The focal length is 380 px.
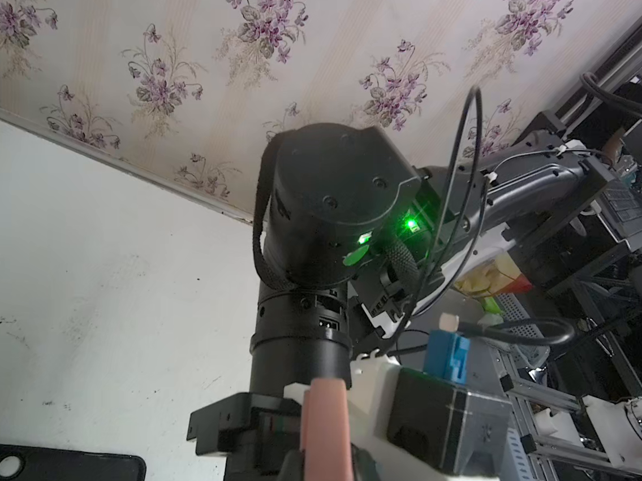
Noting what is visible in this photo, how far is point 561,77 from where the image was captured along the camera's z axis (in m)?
0.637

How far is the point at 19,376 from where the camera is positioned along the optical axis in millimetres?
398

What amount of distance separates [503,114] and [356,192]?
24.07 inches

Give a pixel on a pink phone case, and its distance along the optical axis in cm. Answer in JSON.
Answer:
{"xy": [324, 449], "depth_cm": 7.3}

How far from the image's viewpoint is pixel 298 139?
19.8cm

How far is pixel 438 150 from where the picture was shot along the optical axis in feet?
2.391

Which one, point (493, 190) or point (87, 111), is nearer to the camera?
point (493, 190)

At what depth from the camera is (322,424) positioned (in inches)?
2.96

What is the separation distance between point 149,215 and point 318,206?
0.509 m

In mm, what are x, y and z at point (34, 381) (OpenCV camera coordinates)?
(-300, 138, 402)

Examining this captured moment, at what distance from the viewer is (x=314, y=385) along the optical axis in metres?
0.080

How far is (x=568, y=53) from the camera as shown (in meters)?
0.612

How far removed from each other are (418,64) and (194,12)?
348 mm

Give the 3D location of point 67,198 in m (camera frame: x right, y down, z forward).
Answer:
(-0.358, -0.055, 0.552)

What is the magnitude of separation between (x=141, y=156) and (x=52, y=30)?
8.23 inches

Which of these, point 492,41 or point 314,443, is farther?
point 492,41

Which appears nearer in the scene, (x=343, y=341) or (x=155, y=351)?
(x=343, y=341)

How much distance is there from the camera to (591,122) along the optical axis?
62.9cm
